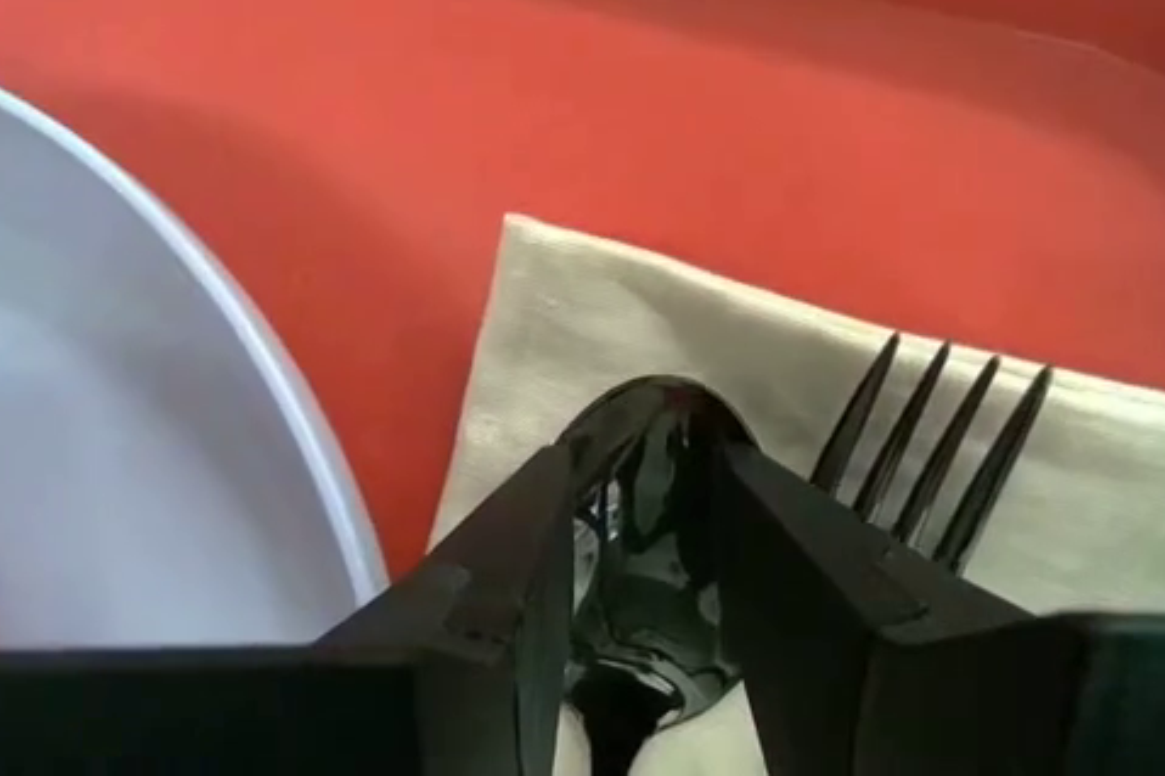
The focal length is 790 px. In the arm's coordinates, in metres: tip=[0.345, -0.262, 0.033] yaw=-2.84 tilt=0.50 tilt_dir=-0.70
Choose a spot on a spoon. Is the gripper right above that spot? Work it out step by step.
Spoon: at (628, 570)
Where the gripper would land: (634, 475)
Gap right in the picture ≈ -0.001 m
Gap up in the picture ≈ -0.014 m
Picture right, in the arm's axes = (cos(yaw), sin(yaw)) = (cos(-2.84), sin(-2.84)) = (-0.955, -0.297)
Picture up, in the arm's axes = (-sin(yaw), cos(yaw)) = (0.297, -0.955)
Move = gap right × picture right + gap up × picture up = -0.001 × (-0.955, -0.297) + (-0.014) × (0.297, -0.955) = (-0.003, 0.014) m
New position = tip + move = (0.345, -0.262) + (-0.003, 0.014) = (0.342, -0.248) m
Distance to move = √((-0.003)² + 0.014²) = 0.014 m
Lined up (within 0.02 m)? 0.014 < 0.02, so yes
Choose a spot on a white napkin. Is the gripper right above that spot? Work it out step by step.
White napkin: at (575, 363)
Where the gripper would land: (634, 475)
Gap right in the picture ≈ -0.012 m
Gap up in the picture ≈ 0.015 m
Picture right, in the arm's axes = (cos(yaw), sin(yaw)) = (cos(-2.84), sin(-2.84)) = (-0.955, -0.297)
Picture up, in the arm's axes = (-sin(yaw), cos(yaw)) = (0.297, -0.955)
Move = gap right × picture right + gap up × picture up = -0.012 × (-0.955, -0.297) + 0.015 × (0.297, -0.955) = (0.016, -0.011) m
New position = tip + move = (0.345, -0.262) + (0.016, -0.011) = (0.361, -0.273) m
Distance to move = √(0.016² + (-0.011)²) = 0.019 m
Lined up (within 0.02 m)? 0.019 < 0.02, so yes
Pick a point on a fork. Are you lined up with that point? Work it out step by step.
Fork: at (959, 441)
Where the gripper would land: (634, 475)
Gap right in the picture ≈ 0.044 m
Gap up in the picture ≈ 0.004 m
Picture right, in the arm's axes = (cos(yaw), sin(yaw)) = (cos(-2.84), sin(-2.84)) = (-0.955, -0.297)
Picture up, in the arm's axes = (-sin(yaw), cos(yaw)) = (0.297, -0.955)
Move = gap right × picture right + gap up × picture up = 0.044 × (-0.955, -0.297) + 0.004 × (0.297, -0.955) = (-0.041, -0.017) m
New position = tip + move = (0.345, -0.262) + (-0.041, -0.017) = (0.304, -0.279) m
Distance to move = √((-0.041)² + (-0.017)²) = 0.044 m
Lined up (within 0.02 m)? 0.044 ≥ 0.02, so no
